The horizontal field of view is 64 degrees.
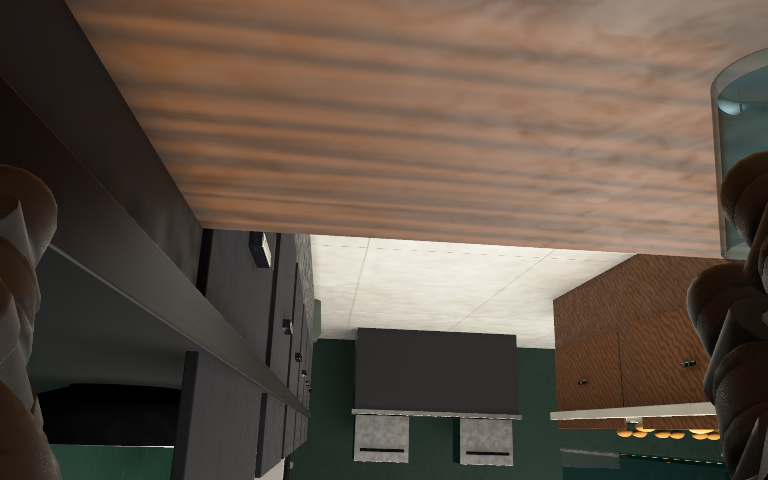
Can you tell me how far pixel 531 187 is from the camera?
462 millimetres

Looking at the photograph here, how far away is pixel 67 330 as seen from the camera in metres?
0.45

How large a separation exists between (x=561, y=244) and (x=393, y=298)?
413.7 cm

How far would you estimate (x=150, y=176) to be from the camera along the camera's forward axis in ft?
1.35

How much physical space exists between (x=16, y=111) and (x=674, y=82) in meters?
0.30

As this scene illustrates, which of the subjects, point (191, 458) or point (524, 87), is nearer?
point (524, 87)

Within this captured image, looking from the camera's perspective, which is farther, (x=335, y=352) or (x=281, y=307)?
(x=335, y=352)

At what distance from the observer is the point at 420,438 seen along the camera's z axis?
6753 millimetres

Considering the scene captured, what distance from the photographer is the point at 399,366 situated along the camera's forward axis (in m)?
6.04

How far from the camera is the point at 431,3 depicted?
0.875 ft

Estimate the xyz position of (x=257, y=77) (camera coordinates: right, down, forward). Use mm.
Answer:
(-67, -86, 328)

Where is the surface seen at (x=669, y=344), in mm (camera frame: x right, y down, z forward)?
(1369, 501, 2967)

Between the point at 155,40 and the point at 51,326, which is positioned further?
the point at 51,326

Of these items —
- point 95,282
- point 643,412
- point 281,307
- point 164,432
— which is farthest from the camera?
point 643,412

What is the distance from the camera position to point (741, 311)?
136mm

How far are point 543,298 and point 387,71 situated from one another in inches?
173.41

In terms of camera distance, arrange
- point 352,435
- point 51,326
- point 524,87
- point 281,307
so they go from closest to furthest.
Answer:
point 524,87 → point 51,326 → point 281,307 → point 352,435

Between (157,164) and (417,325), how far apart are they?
18.216 ft

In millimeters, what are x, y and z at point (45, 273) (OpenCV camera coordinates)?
(-150, 15, 274)

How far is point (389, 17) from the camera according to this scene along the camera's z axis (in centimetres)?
27.7

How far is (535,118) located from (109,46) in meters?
0.23

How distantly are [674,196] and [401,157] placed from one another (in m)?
0.22

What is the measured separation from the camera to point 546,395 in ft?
23.02
